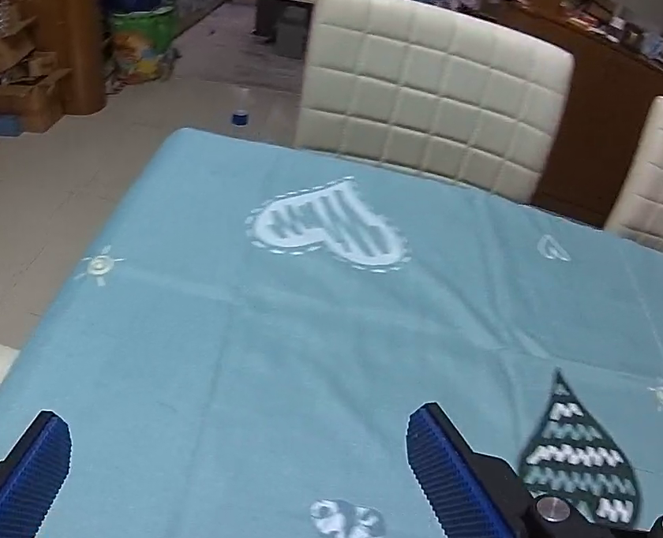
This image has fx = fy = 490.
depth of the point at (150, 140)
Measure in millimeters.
1983 mm
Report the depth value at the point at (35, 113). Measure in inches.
72.4 in
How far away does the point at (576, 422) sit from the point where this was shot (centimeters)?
38.9 cm
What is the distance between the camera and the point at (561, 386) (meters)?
0.415 m
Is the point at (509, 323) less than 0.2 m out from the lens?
no
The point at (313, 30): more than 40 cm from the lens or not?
yes
